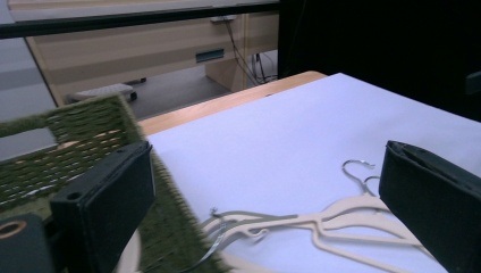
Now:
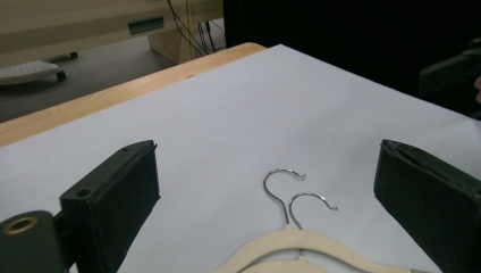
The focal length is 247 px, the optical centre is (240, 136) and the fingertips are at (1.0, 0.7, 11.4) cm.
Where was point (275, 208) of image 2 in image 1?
[354, 183]
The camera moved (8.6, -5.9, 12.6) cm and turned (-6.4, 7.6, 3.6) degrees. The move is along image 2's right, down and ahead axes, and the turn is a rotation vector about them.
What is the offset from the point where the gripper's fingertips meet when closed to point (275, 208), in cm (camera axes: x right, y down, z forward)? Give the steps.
Match in image 1: (354, 183)
Lens distortion: small
With the camera's turn undone = (354, 183) rotated by (6.4, -7.6, -3.6) degrees = (317, 147)
Disparity in y = 147 - 208 = -61 px
Pixels from centre = 147 - 136 = 11 px
Depth = (focal length * move down - pixels from centre * move ahead) / disparity = (247 * (-5.9) - 11 * 12.6) / (-61) = (-1457.3 - 138.6) / (-61) = -1595.9 / (-61) = 26.2 cm
Right of the camera = (x - centre x) * depth / focal length = (275 - 240) * 26.2 / 247 = 3.7 cm
Down from the camera = (y - centre y) * depth / focal length = (208 - 136) * 26.2 / 247 = 7.6 cm
From the fingertips = (right, down, depth) - fingertips = (3.7, 7.6, 26.2) - (1.0, 0.7, 11.4) = (2.7, 6.9, 14.8) cm
Between the fingers? no
